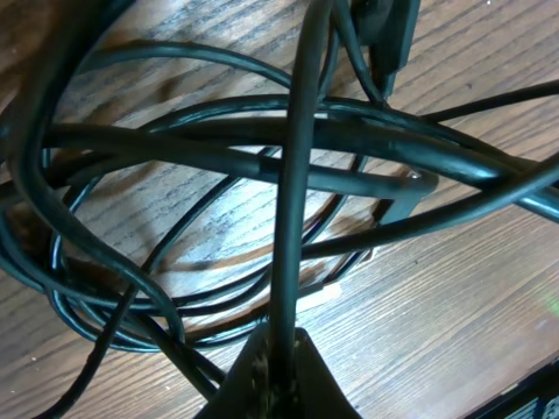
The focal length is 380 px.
Which one's further back, the spot at pixel x=75, y=264 or the spot at pixel x=132, y=21?
a) the spot at pixel x=75, y=264 b) the spot at pixel x=132, y=21
Answer: a) the spot at pixel x=75, y=264
Which one's further back, the spot at pixel x=303, y=144 or the spot at pixel x=511, y=346?
a) the spot at pixel x=303, y=144 b) the spot at pixel x=511, y=346
Answer: b) the spot at pixel x=511, y=346
Which one's further back, the spot at pixel x=233, y=22 or the spot at pixel x=327, y=153?
a) the spot at pixel x=233, y=22 b) the spot at pixel x=327, y=153
Answer: b) the spot at pixel x=327, y=153
What's the 3D distance the spot at pixel x=75, y=264 to the spot at pixel x=511, y=346?
a) 36.5 cm b) 70.6 cm
Answer: a) 36.5 cm
Camera distance of the spot at pixel x=485, y=20?
a) 30.8 cm b) 14.3 cm
Answer: b) 14.3 cm
